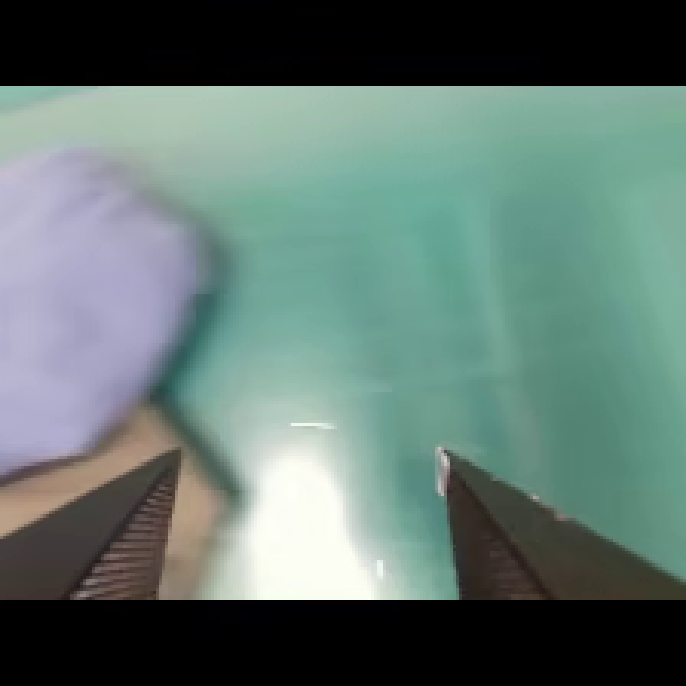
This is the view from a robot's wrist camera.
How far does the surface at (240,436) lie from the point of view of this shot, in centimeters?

It's about 41.9 centimeters away.

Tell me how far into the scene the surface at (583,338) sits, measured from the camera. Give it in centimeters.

Estimated at 39.5 centimeters.

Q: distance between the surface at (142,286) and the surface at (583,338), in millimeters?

Roughly 238 millimeters in a straight line.

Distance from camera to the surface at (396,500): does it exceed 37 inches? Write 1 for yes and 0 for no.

0

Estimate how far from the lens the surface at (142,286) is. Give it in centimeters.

It's roughly 39.3 centimeters from the lens.

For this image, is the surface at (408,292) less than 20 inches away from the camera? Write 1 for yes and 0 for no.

1

